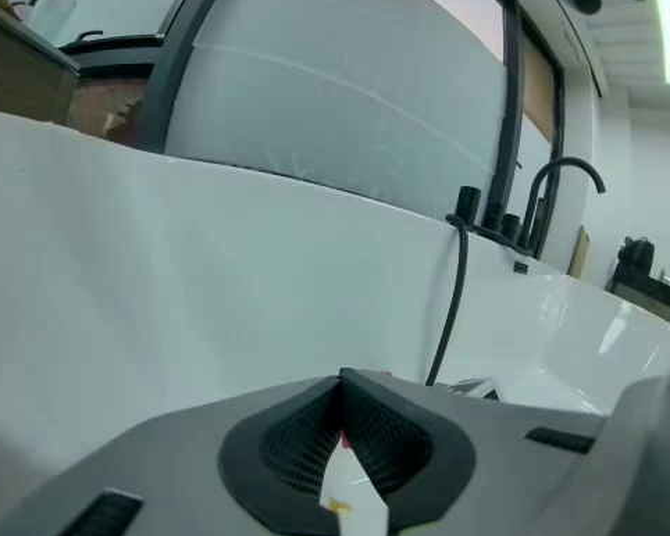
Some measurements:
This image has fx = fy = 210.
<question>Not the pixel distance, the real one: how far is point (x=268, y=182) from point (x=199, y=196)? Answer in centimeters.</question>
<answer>6.3cm</answer>
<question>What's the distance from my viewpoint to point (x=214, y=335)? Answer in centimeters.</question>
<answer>18.0cm</answer>
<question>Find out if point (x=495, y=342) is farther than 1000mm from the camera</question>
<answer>nope</answer>
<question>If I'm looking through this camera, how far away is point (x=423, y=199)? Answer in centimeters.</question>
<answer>83.0cm</answer>
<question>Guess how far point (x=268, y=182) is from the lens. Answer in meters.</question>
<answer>0.184m</answer>
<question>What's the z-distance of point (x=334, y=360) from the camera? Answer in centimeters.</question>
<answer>24.0cm</answer>
